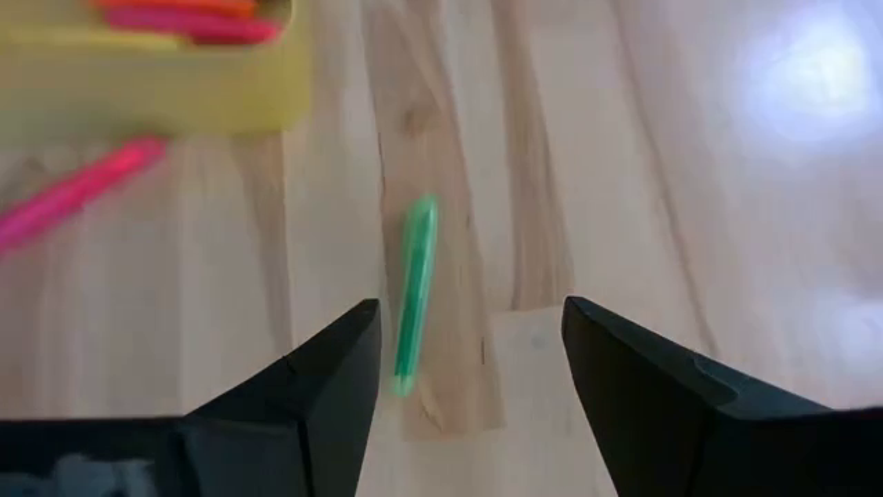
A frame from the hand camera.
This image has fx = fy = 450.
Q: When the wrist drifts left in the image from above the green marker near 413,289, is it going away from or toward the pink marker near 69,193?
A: toward
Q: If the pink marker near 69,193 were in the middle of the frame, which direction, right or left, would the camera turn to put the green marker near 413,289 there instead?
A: right
